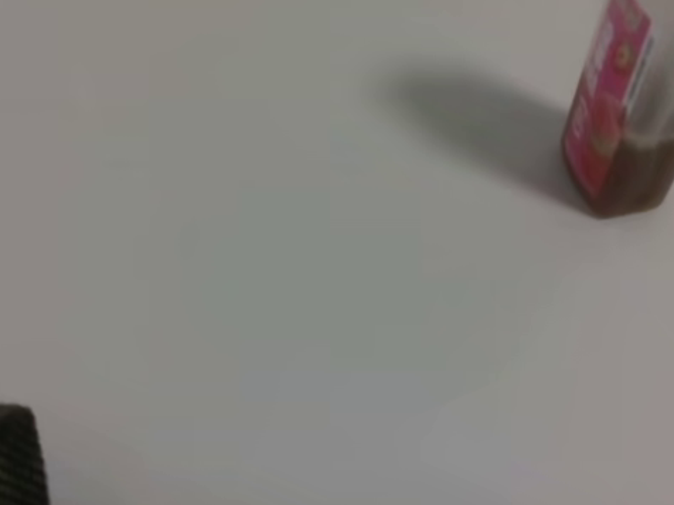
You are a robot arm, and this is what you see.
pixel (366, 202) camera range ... 41 cm
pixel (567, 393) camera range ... 35 cm
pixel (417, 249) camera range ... 39 cm
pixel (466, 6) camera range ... 51 cm
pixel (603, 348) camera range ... 36 cm
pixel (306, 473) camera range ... 32 cm
